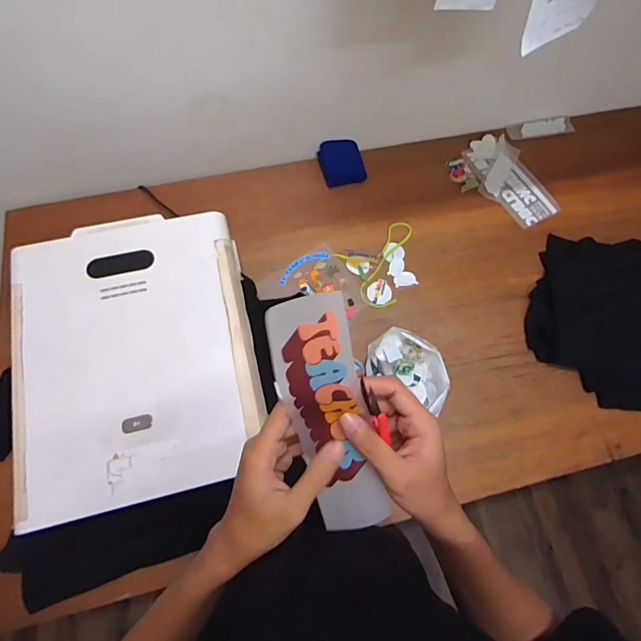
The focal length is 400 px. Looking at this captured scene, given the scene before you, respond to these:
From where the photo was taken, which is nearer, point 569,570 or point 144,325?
point 144,325

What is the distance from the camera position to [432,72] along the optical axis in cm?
99.3

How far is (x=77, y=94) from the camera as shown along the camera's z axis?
0.810 meters

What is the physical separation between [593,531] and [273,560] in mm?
1617

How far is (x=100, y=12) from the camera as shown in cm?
66.9

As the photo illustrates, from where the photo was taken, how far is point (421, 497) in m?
0.312

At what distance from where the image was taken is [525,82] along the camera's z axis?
1.073 metres

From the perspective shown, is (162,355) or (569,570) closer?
(162,355)

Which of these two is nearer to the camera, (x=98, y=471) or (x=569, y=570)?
(x=98, y=471)

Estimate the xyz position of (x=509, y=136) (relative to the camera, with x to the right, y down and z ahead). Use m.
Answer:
(0.548, -0.532, 1.151)

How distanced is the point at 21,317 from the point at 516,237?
110.4 cm

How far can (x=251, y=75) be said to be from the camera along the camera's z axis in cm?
87.9

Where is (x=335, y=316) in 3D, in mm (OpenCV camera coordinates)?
(12, -3, 298)

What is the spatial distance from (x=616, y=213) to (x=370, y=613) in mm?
1133

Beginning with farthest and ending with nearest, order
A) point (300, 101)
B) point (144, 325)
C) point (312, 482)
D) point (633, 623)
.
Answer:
point (633, 623)
point (300, 101)
point (144, 325)
point (312, 482)

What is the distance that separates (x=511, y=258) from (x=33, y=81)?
109.7cm

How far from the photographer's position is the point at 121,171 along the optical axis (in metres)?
1.005

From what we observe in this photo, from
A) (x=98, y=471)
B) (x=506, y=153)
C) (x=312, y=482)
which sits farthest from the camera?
(x=506, y=153)

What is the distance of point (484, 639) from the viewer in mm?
347

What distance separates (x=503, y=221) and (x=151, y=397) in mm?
931

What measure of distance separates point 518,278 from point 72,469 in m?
1.002

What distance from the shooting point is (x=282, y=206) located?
1046mm

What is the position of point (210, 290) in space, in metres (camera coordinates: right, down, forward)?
(-0.202, -0.056, 0.733)
